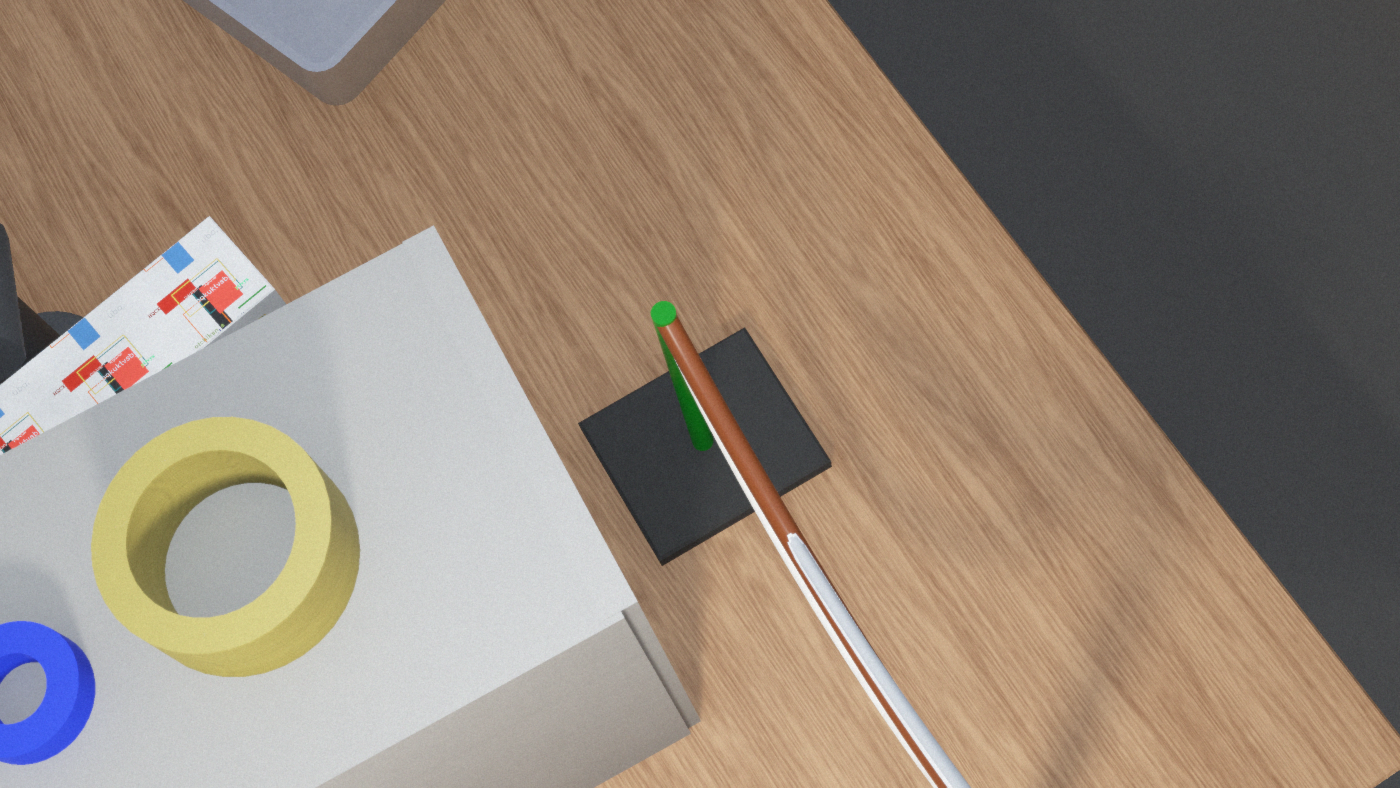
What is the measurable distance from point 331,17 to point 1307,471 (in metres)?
0.817

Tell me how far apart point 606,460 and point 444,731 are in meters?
0.323

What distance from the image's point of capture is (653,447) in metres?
1.176

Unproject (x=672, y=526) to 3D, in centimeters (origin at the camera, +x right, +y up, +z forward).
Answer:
(-1.6, -7.9, 115.7)

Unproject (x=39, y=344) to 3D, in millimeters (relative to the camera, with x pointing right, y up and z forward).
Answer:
(-389, 29, 1148)

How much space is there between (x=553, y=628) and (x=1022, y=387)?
1.383 ft

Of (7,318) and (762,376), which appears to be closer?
(7,318)

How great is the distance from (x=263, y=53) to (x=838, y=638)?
0.580 meters

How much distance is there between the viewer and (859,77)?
126.6 centimetres

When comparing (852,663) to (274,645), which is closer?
(274,645)

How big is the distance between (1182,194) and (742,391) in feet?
1.455

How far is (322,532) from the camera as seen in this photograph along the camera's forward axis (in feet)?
2.768

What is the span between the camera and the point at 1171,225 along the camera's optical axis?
4.899 ft

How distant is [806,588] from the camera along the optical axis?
103.8 cm

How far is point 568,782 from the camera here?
42.56 inches

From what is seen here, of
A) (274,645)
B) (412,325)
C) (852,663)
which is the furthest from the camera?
(852,663)

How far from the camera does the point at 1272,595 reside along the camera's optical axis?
112.2 cm

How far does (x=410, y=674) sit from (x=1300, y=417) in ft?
2.791

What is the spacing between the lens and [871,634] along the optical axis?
1.138 meters

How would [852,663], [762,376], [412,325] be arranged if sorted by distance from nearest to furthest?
[412,325], [852,663], [762,376]

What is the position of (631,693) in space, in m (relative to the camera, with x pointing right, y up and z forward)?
(-0.035, -0.151, 0.984)

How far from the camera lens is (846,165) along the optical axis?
1.245 m
